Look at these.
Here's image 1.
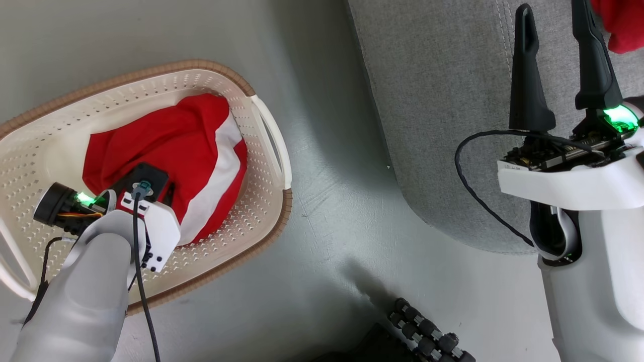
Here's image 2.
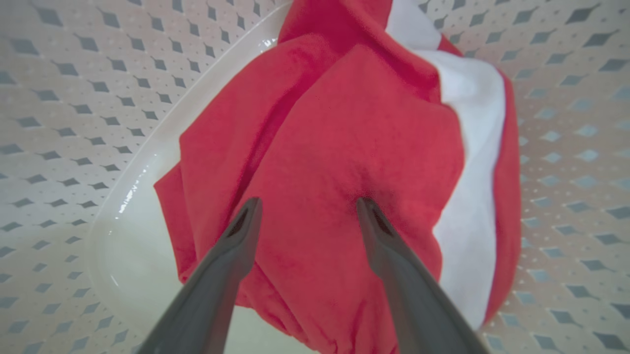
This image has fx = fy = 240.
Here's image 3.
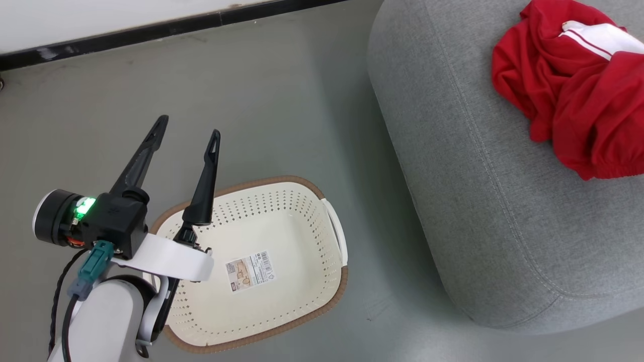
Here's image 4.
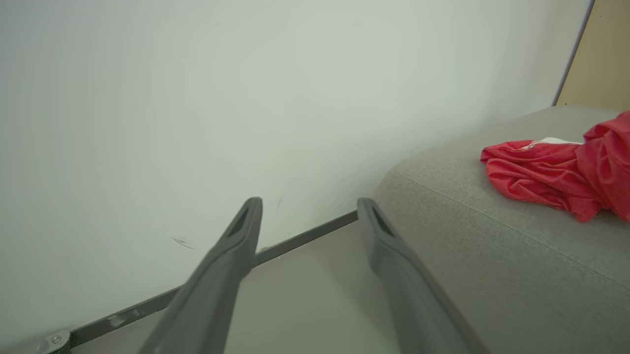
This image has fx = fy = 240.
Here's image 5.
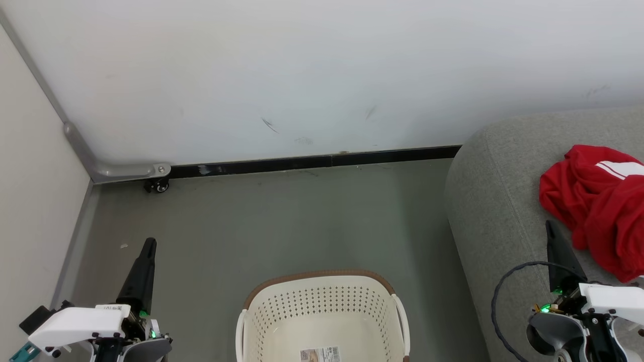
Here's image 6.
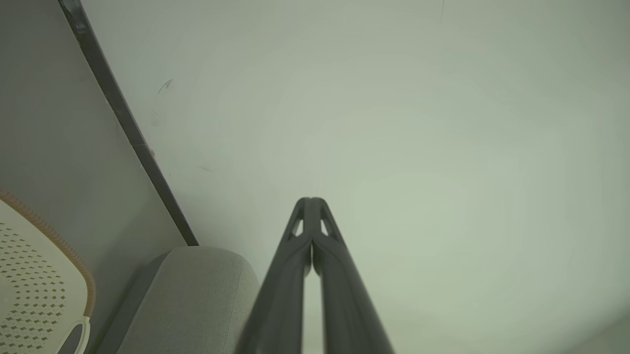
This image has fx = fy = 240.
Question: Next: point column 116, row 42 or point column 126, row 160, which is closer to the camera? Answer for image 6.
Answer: Point column 116, row 42

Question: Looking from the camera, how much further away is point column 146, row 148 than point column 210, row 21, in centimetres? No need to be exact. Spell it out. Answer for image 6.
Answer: Fourteen centimetres

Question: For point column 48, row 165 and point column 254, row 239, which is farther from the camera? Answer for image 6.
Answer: Point column 254, row 239

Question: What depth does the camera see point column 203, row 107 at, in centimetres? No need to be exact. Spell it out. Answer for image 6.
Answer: Sixty-six centimetres

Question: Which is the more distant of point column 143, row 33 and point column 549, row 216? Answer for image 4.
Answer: Point column 143, row 33

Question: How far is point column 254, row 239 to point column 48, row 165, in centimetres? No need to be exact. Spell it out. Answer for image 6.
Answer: Fifty-eight centimetres

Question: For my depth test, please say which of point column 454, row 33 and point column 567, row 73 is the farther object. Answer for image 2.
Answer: Point column 454, row 33

